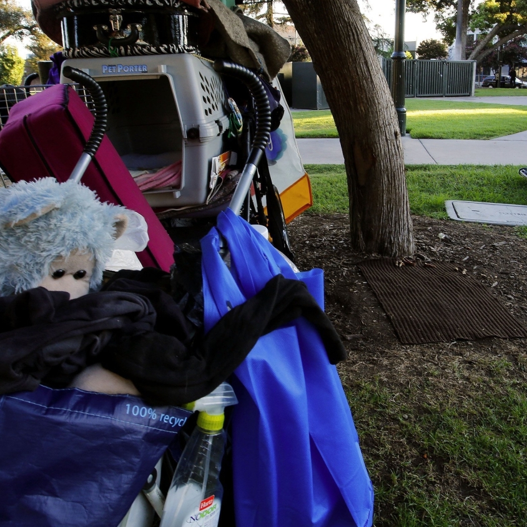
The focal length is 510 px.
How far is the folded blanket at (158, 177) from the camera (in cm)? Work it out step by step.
Edge pixels: (135, 182), (181, 166)
True size: about 29.8 cm
Apparent size = sqrt((181 - 135)^2 + (182 - 166)^2) = 49 px
Depth = focal length * true size / apparent size = 510 * 29.8 / 49 = 310.2 cm
